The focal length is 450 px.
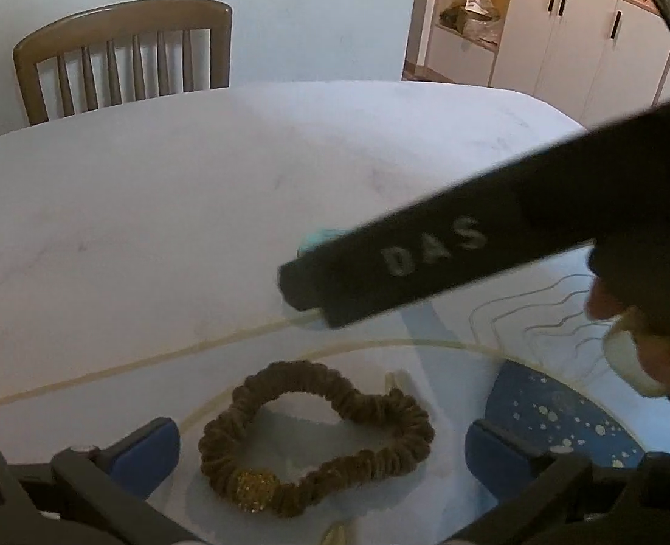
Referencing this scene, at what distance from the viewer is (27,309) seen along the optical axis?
7.60 inches

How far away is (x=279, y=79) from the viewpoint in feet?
3.617

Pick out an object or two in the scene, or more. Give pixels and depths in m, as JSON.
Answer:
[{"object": "pale mat", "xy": [456, 384], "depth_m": 0.187}]

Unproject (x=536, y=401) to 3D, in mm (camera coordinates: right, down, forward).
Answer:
(90, 56, 182)

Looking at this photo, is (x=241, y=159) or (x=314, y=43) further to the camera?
(x=314, y=43)

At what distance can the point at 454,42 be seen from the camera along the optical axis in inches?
92.59

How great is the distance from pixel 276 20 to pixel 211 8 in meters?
0.265

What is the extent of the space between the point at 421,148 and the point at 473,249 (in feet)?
0.870

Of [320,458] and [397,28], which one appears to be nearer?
[320,458]

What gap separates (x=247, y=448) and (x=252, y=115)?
0.291 meters

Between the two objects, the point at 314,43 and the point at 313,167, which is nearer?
the point at 313,167

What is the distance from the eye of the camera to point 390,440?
0.158 m

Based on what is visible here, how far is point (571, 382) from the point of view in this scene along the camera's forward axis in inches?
7.54

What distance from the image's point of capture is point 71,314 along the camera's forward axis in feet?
0.637

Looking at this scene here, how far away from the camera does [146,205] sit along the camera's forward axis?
0.262 metres

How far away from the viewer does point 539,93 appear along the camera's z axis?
1.959 m

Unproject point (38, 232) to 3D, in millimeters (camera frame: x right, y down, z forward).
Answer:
(-182, -29, 238)

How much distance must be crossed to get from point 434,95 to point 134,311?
384 millimetres
